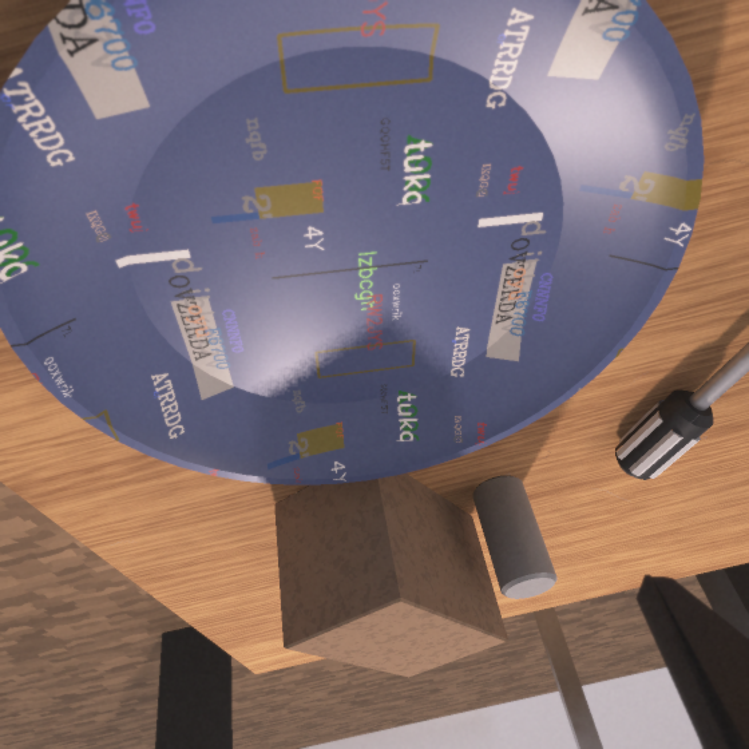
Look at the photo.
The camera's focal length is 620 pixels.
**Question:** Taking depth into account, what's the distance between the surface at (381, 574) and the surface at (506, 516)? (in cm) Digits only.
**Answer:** 6.8

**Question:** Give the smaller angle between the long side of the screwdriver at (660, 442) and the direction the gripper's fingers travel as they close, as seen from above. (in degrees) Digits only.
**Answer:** 72

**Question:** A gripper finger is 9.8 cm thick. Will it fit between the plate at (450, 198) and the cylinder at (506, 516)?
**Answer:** no

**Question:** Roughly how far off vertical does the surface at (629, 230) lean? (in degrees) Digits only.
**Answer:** 61

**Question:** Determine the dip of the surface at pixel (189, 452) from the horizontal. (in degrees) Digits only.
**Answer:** 38

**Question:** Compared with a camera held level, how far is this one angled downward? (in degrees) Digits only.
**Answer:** 40

